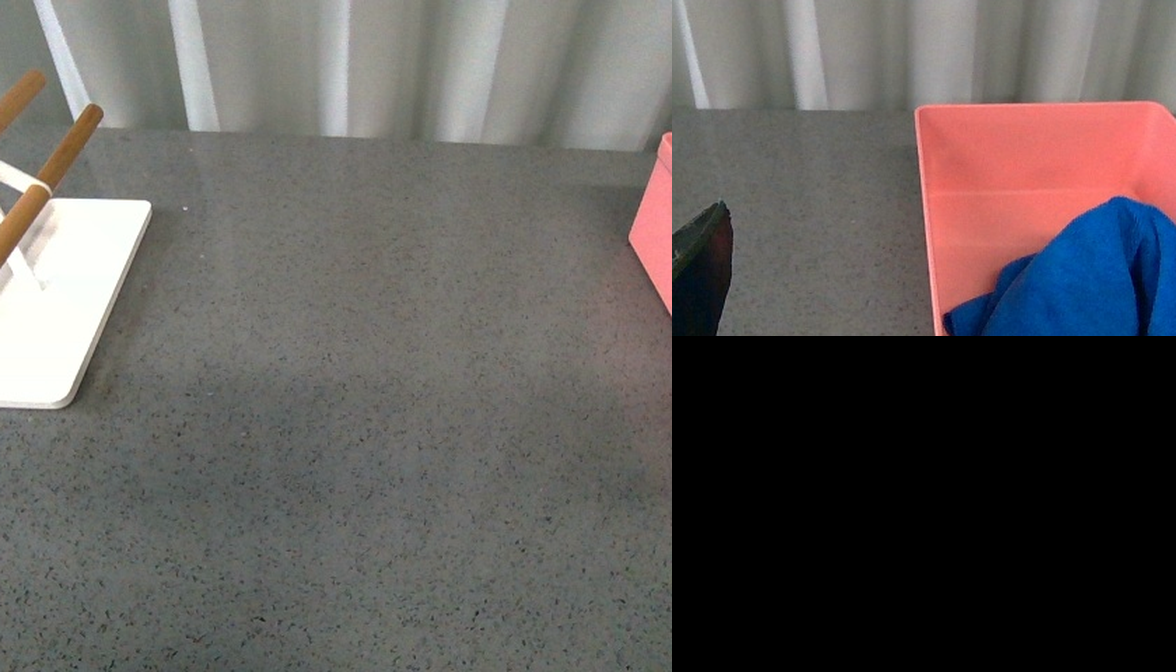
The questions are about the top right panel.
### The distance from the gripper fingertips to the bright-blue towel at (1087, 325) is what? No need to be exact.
30 cm.

